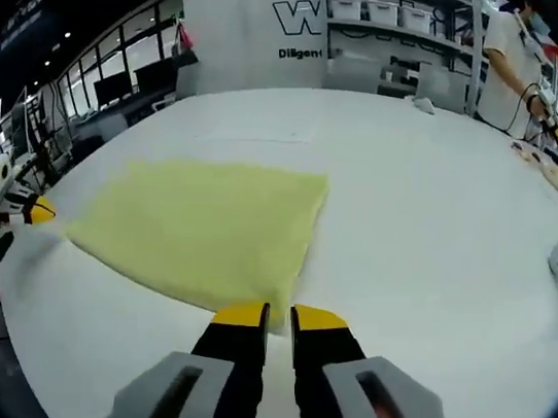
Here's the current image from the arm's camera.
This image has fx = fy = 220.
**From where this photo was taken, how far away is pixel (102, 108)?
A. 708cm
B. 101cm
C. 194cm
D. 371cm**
C. 194cm

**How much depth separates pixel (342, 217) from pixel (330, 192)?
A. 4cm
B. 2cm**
A. 4cm

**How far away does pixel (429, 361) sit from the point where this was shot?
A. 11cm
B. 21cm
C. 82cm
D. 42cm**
A. 11cm

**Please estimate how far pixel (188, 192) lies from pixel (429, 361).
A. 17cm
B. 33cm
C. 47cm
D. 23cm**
B. 33cm

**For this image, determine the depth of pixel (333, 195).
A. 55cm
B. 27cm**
B. 27cm

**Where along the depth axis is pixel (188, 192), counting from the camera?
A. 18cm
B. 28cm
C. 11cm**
B. 28cm

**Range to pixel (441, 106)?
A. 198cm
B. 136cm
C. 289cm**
B. 136cm

